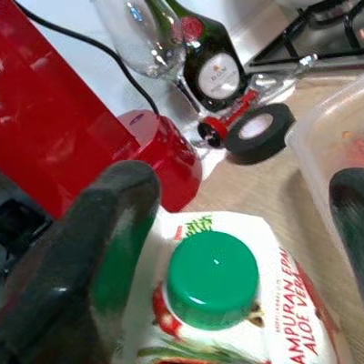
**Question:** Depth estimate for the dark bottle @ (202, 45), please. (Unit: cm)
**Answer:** ~44.7 cm.

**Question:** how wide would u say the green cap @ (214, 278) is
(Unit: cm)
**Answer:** ~2.5 cm.

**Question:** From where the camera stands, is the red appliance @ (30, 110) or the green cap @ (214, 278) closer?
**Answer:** The green cap.

